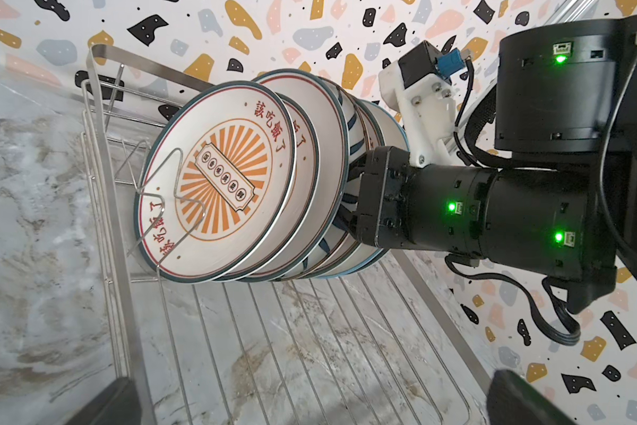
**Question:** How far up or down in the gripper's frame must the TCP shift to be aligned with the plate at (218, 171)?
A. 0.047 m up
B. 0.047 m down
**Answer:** B.

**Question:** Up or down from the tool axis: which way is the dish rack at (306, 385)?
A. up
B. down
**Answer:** B.

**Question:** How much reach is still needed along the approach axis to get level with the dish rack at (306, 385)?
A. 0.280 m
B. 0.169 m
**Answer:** B.

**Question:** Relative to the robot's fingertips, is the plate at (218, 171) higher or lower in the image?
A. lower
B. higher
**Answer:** B.

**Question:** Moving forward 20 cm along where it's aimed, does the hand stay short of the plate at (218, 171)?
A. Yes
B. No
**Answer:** A.

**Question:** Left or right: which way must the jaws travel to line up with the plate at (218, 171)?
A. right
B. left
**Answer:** B.

